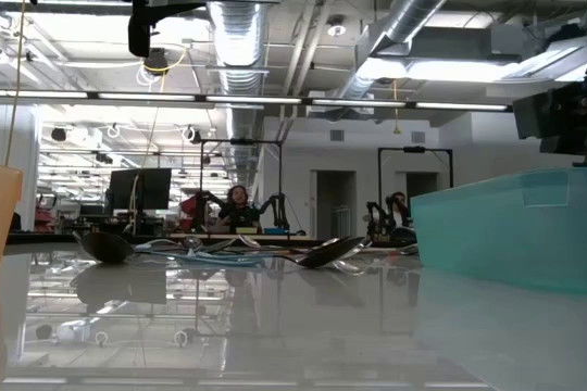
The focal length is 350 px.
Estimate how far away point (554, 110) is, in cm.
23.0
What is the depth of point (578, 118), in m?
0.235
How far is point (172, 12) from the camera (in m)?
0.467
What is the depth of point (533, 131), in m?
0.259
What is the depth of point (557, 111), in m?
0.230
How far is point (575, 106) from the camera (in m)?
0.220
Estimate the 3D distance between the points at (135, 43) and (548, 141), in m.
0.479
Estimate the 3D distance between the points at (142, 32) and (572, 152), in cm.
49.4
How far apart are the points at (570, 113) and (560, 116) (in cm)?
1.0
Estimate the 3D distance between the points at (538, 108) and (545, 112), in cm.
0.7
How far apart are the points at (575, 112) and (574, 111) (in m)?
0.001
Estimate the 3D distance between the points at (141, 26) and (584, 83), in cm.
47.5
